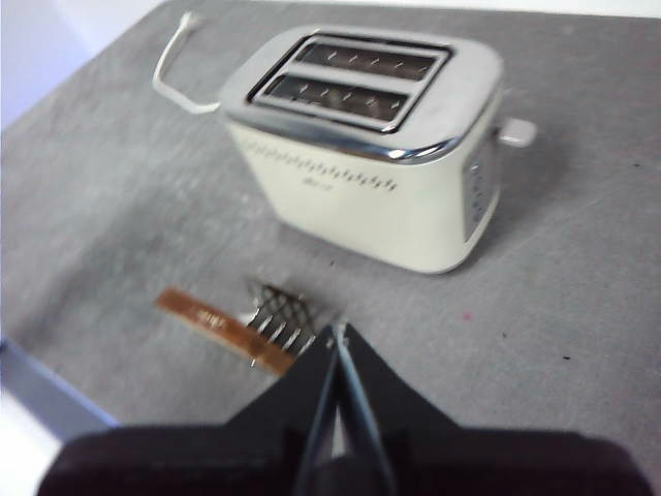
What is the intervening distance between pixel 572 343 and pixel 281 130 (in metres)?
0.316

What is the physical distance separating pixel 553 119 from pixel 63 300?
0.651 meters

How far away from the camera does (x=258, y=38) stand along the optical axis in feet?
2.870

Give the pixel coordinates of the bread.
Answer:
(213, 319)

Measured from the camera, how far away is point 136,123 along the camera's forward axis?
793mm

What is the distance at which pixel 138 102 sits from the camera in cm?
83.2

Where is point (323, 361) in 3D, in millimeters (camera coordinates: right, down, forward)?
(-3, 26, 104)

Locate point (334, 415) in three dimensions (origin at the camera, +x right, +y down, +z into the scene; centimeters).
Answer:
(-0.1, 4.2, 11.5)

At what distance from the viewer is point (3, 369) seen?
0.547 meters

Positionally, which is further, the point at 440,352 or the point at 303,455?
the point at 440,352

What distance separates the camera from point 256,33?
88.7 centimetres

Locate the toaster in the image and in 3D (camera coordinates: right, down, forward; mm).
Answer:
[363,187], at (21, -50, 395)

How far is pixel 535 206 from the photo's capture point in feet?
1.671

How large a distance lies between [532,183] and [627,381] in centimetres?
23.3

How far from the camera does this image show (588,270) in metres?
0.451

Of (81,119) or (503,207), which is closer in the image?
(503,207)

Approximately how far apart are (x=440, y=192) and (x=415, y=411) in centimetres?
30.8

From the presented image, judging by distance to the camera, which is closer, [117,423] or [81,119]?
[117,423]

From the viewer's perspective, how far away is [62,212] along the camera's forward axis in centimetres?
69.5
